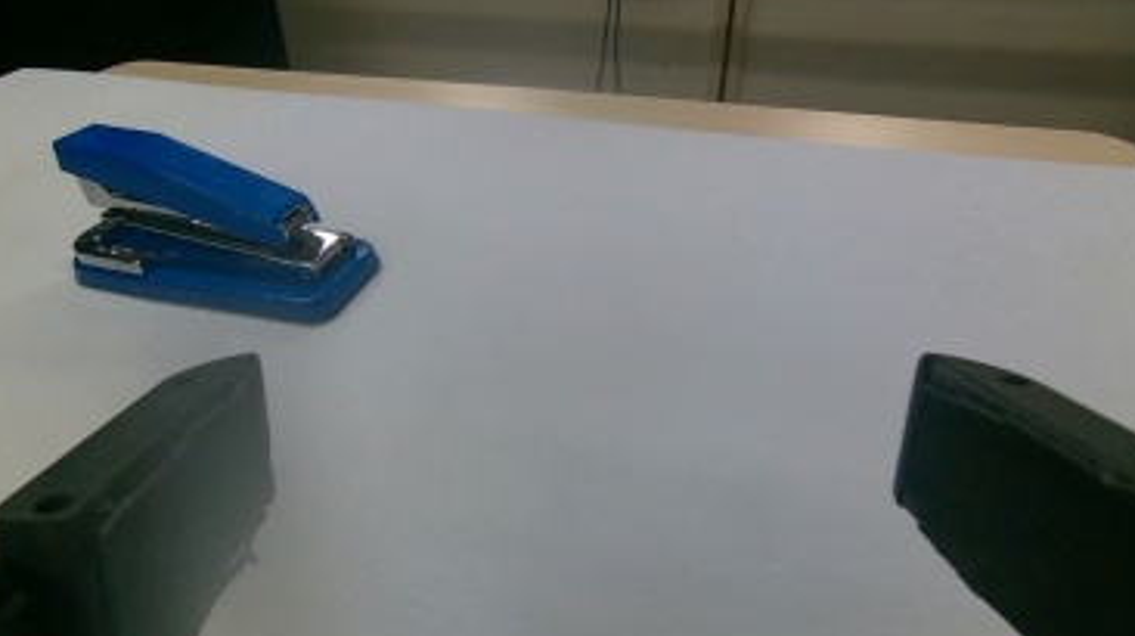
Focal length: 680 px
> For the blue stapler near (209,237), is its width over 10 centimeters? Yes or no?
no
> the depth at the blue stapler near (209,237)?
around 27.1 centimeters
